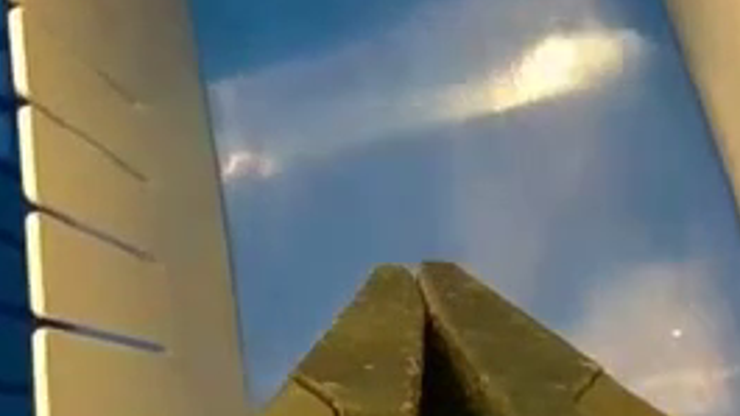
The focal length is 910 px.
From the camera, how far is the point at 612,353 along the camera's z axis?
1.060 ft

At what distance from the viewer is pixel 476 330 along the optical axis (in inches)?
3.30

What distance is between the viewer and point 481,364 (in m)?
0.077

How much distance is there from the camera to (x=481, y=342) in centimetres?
8.2
